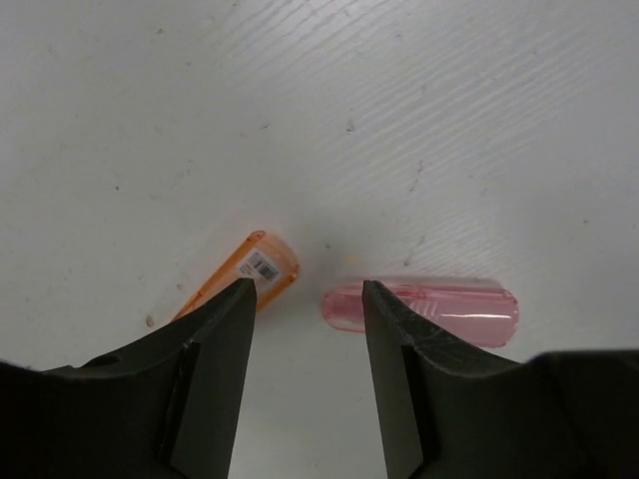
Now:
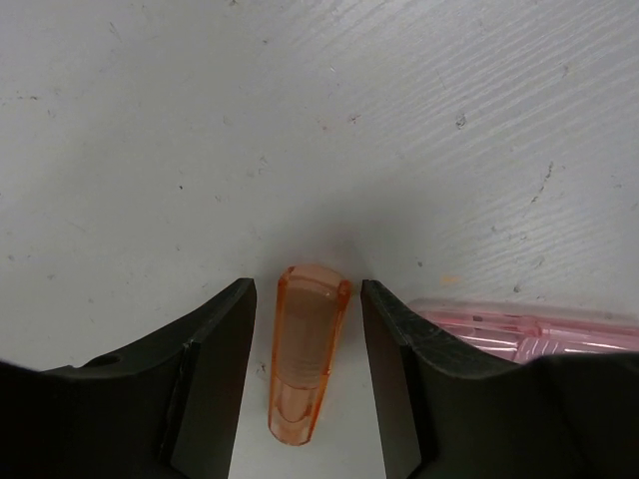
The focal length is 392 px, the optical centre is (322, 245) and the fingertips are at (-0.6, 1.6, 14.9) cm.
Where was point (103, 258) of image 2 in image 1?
[41, 257]
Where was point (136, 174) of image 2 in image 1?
[74, 177]
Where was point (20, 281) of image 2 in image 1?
out of view
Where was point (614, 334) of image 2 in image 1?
[481, 295]
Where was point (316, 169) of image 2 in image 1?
[236, 169]
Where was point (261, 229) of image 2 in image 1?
[191, 223]
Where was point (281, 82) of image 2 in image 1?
[203, 97]
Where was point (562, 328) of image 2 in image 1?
[441, 292]
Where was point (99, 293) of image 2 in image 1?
[36, 291]
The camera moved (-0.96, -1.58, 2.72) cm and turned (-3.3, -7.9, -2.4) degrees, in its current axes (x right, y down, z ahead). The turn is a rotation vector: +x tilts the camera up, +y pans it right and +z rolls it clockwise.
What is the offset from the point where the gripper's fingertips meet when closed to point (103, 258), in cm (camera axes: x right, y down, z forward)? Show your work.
Same point in image 1: (41, 257)
Lens distortion: small
With the camera's turn undone = (41, 257) rotated by (3.3, 7.9, 2.4) degrees = (116, 225)
Parallax in y = 225 - 258 = -33 px
Pixels from centre = 225 - 245 = -20 px
Depth = (focal length · move down - pixels from centre · move ahead) / parallax = (392 · (-1.58) - (-20) · 2.72) / (-33) = (-619.36 - (-54.4)) / (-33) = -564.96 / (-33) = 17.1 cm
Right of the camera ≈ -9.7 cm
Down from the camera ≈ 0.6 cm
Offset = (right, down, depth) - fingertips = (-9.7, 0.6, 17.1) - (-0.6, 1.6, 14.9) = (-9.1, -1.0, 2.2) cm
Between the fingers? no
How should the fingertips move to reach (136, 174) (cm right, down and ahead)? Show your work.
Same point in image 1: (74, 177)
Lens distortion: small
With the camera's turn undone = (74, 177) rotated by (3.3, 7.9, 2.4) degrees = (145, 151)
Parallax in y = 151 - 174 = -23 px
Pixels from centre = 151 - 245 = -94 px
Depth = (focal length · move down - pixels from centre · move ahead) / parallax = (392 · (-1.58) - (-94) · 2.72) / (-23) = (-619.36 - (-255.68)) / (-23) = -363.68 / (-23) = 15.8 cm
Right of the camera = (x - centre x) · depth / focal length = (136 - 322) · 15.8 / 392 = -7.5 cm
Down from the camera = (y - centre y) · depth / focal length = (174 - 245) · 15.8 / 392 = -2.9 cm
Offset = (right, down, depth) - fingertips = (-7.5, -2.9, 15.8) - (-0.6, 1.6, 14.9) = (-6.9, -4.5, 0.9) cm
Between the fingers? no
